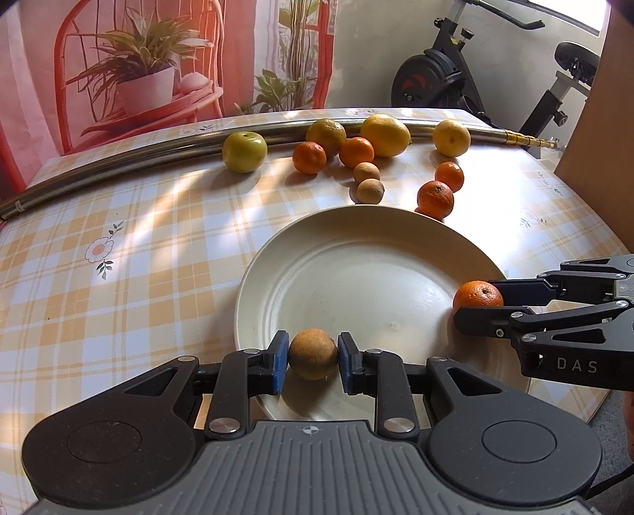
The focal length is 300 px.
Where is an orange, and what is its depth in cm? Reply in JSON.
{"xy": [357, 151], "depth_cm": 29.9}
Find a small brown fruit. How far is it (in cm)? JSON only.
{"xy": [371, 190], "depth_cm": 26.1}
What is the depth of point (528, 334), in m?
0.11
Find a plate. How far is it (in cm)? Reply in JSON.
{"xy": [379, 274], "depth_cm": 21.5}
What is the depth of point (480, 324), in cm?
15.3
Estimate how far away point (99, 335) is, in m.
0.17
